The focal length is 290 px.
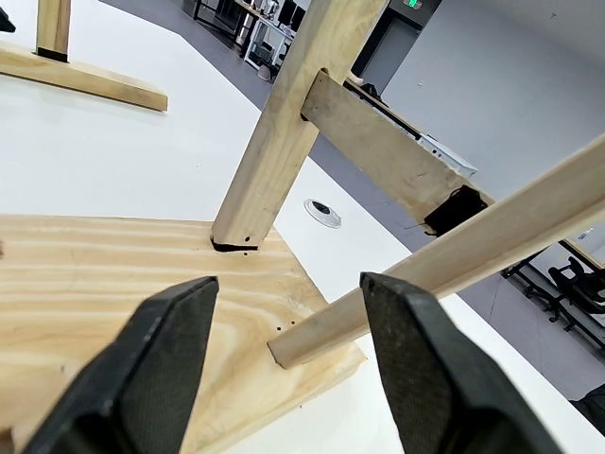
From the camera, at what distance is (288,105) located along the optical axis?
154mm

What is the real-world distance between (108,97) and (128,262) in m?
0.257

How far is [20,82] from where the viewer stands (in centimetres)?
26.3

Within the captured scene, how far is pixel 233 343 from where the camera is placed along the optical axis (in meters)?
0.151

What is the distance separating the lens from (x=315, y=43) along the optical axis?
0.460 ft

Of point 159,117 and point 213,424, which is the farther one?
point 159,117

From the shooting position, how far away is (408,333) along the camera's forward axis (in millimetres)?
68

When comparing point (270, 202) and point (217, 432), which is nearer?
point (217, 432)

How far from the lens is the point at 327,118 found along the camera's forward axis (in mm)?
148

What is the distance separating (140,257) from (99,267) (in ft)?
0.068

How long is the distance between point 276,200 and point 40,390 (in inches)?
5.76

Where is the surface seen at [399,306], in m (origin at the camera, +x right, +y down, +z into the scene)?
(0.026, 0.014, 0.073)

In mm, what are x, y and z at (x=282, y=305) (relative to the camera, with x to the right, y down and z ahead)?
(-11, 36, 186)

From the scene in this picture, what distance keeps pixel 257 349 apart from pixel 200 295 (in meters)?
0.081

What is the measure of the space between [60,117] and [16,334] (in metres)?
0.231

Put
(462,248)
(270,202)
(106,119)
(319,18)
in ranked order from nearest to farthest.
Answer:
(462,248)
(319,18)
(270,202)
(106,119)

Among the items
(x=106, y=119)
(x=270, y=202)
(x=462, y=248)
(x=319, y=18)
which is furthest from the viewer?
(x=106, y=119)

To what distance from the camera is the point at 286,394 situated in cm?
14.5

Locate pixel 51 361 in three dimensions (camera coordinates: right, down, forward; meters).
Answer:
(-0.100, 0.045, 0.115)

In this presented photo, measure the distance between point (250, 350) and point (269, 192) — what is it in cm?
9.6

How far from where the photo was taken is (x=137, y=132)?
0.296m

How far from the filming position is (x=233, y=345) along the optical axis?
0.492ft
